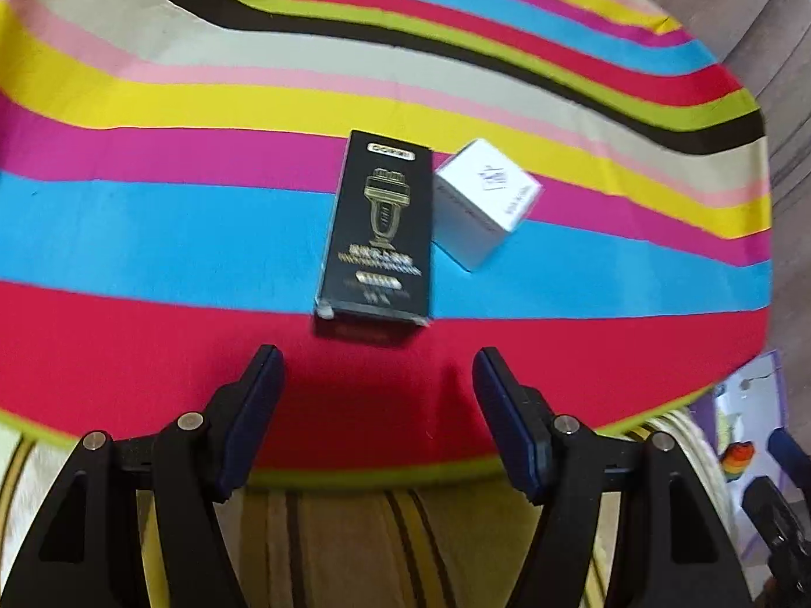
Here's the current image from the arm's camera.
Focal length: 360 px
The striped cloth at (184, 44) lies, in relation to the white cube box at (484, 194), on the left side of it in the image.
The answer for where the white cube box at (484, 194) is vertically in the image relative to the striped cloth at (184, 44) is down.
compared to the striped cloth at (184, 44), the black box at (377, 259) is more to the right in this shot.
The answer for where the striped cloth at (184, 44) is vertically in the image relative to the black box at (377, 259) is up.
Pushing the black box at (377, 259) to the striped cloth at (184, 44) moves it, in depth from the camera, farther
